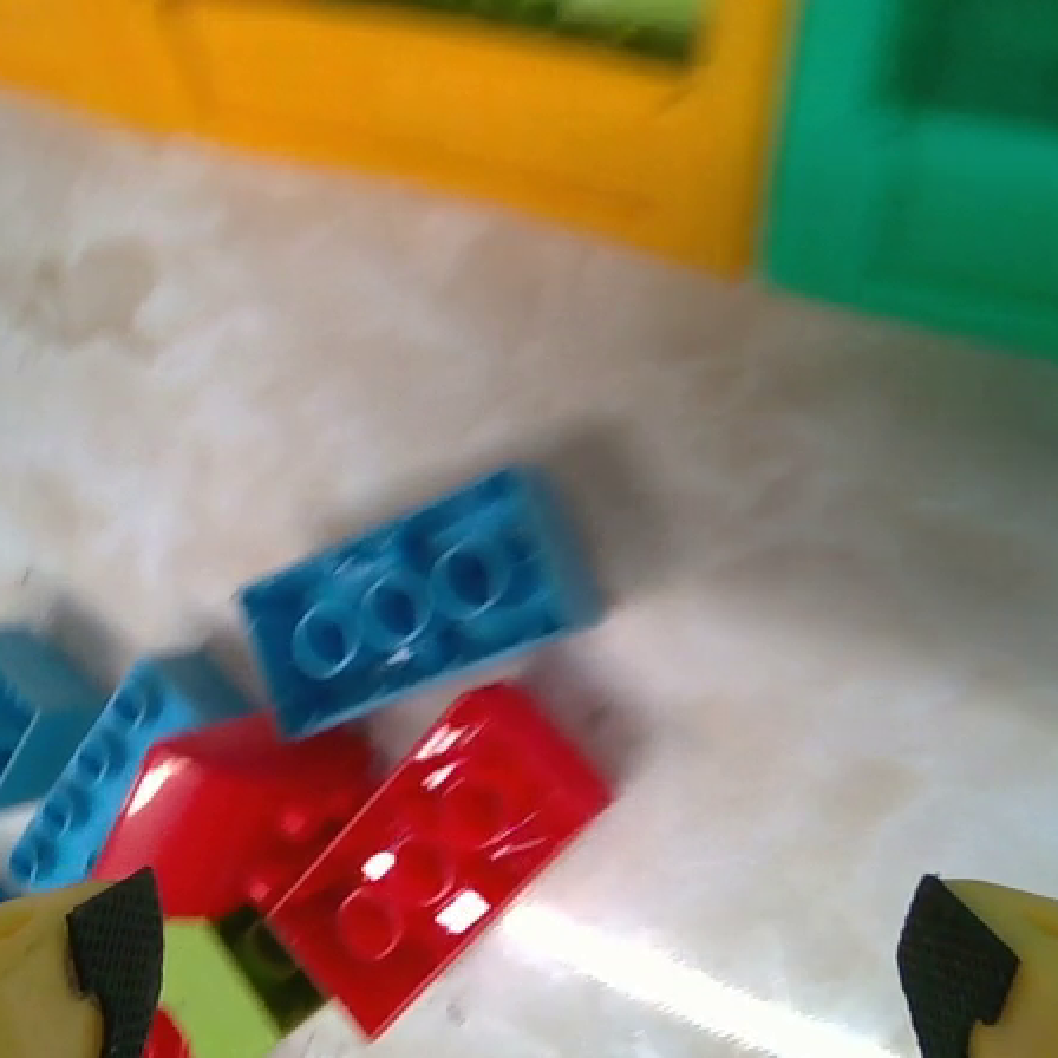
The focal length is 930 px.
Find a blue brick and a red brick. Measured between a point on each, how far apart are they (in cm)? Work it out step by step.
Blue brick: at (416, 603), depth ≈ 16.9 cm
Red brick: at (454, 853), depth ≈ 16.7 cm
Gap in the image plane ≈ 4.6 cm
Depth gap = 16.9 − 16.7 = 0.2 cm
Straight-line distance = √(gap in the image plane² + depth gap²) = √(4.6² + 0.2²) = 4.6 cm
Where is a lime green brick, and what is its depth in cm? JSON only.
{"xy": [227, 995], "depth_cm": 17.5}
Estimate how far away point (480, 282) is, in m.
0.19
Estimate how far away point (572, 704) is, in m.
0.18
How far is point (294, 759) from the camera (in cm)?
18.0
